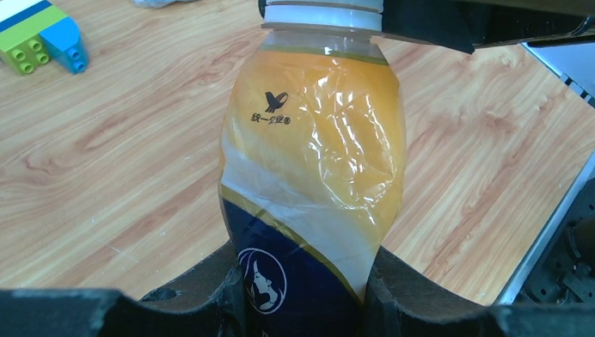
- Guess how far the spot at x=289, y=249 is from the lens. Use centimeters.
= 8.3
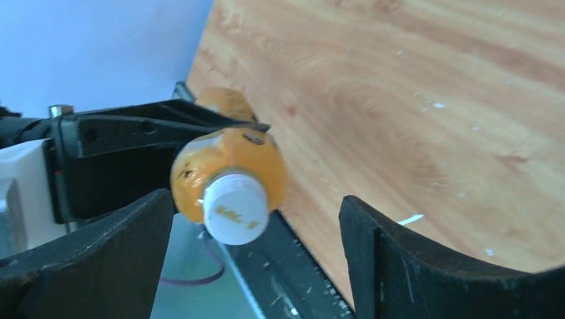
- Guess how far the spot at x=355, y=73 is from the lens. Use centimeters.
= 39.0
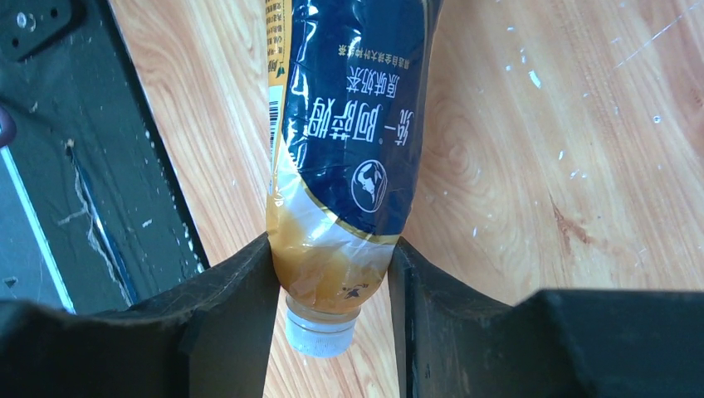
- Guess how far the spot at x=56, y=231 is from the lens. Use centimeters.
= 25.8
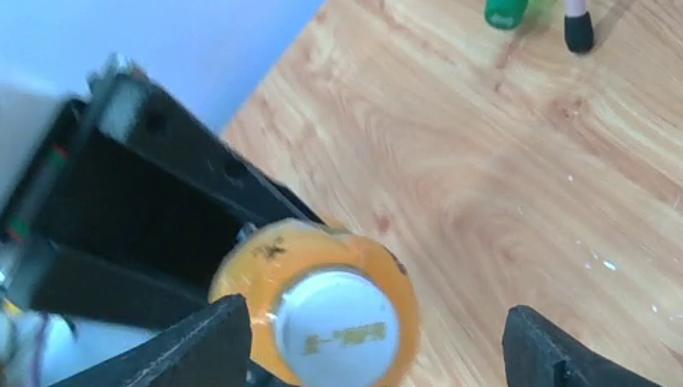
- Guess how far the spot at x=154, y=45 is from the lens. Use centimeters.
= 73.6
